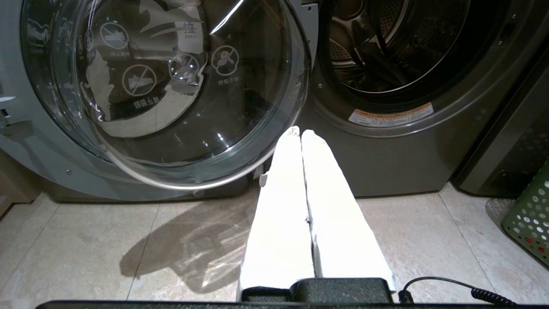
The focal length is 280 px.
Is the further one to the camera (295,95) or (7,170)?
(7,170)

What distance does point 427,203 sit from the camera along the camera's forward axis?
96.5 centimetres

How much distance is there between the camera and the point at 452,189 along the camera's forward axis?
1017 mm

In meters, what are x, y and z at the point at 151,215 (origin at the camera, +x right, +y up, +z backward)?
(-0.402, -0.194, -0.899)

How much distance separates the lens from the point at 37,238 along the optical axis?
0.828 metres

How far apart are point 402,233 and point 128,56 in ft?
2.843

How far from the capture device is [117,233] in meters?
0.848

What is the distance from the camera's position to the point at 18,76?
33.3 cm

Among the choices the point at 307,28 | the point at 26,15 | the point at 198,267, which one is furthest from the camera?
the point at 198,267

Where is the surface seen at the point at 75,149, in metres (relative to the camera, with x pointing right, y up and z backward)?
(-0.301, 0.007, -0.415)

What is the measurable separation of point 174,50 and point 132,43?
6.3cm

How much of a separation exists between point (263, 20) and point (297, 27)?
3.96 inches

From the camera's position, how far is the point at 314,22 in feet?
1.720

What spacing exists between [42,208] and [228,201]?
1.991 feet

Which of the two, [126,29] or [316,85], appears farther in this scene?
[316,85]

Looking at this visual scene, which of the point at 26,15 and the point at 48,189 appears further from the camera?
the point at 48,189

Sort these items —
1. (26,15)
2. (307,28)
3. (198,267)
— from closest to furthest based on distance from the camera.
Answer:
(26,15) < (307,28) < (198,267)

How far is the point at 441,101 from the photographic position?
2.492ft

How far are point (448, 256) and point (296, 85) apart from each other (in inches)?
27.50

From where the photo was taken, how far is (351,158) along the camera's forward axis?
82.4cm

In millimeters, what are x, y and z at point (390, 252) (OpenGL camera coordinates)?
(342, -290, -828)

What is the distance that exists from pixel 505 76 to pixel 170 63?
78.7 centimetres

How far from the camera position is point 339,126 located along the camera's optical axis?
2.454 ft
